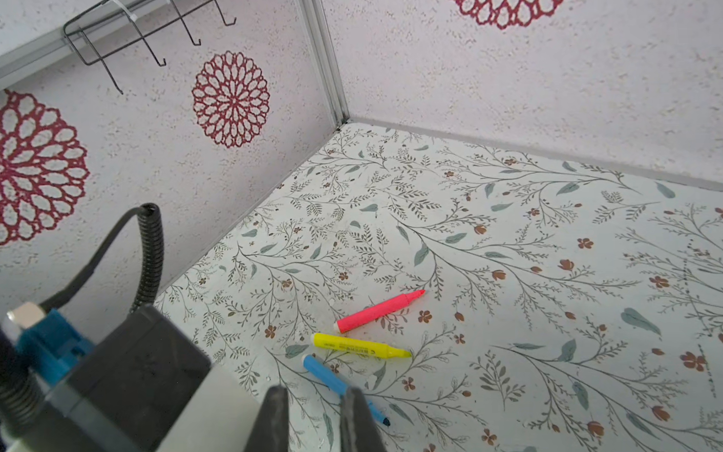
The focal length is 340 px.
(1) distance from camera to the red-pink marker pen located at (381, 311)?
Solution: Approx. 445 mm
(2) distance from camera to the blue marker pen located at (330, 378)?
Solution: Approx. 398 mm
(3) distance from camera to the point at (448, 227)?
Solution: Approx. 527 mm
